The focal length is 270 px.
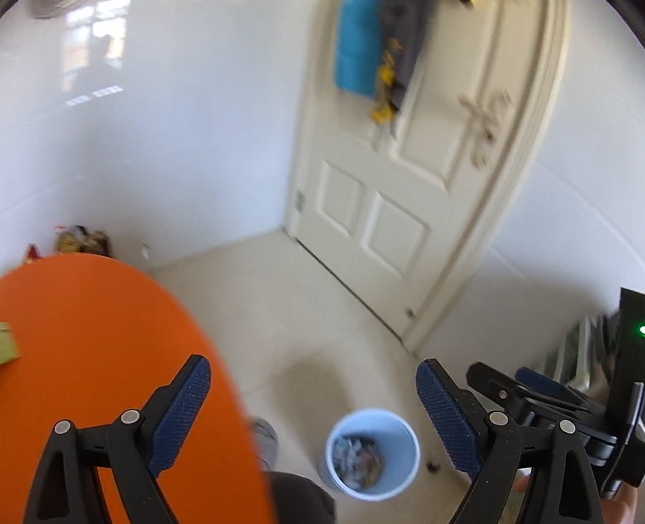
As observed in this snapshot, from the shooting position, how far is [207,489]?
16.9 cm

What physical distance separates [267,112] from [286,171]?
1.061 feet

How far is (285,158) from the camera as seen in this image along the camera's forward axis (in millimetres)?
1175

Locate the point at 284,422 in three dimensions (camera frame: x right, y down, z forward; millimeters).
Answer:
(-130, 570, 835)

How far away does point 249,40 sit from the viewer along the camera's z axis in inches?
28.42

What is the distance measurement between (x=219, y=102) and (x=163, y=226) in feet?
1.871

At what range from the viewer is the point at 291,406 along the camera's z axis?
89.0 centimetres

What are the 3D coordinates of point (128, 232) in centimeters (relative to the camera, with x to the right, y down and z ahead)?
(-81.0, -13.1, 92.4)

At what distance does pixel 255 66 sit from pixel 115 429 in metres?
1.111

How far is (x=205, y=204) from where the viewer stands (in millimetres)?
1088

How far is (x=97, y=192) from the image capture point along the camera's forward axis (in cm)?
74.0

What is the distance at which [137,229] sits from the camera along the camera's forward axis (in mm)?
945

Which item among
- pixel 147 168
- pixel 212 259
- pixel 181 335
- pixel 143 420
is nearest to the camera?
pixel 143 420

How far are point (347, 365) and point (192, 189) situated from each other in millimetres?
965

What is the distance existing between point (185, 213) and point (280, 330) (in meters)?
0.653

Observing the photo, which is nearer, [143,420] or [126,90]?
[143,420]

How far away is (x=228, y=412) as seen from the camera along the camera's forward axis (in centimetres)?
23.4

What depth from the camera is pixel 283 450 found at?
75.9 cm

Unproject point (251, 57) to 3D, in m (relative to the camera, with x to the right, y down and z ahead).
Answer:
(-0.250, -0.766, 0.776)

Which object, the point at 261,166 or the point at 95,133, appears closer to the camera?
the point at 95,133

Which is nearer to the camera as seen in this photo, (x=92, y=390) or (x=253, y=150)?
(x=92, y=390)

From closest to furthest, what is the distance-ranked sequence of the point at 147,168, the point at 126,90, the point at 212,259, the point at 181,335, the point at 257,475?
1. the point at 257,475
2. the point at 181,335
3. the point at 126,90
4. the point at 147,168
5. the point at 212,259

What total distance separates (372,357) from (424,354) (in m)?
0.273
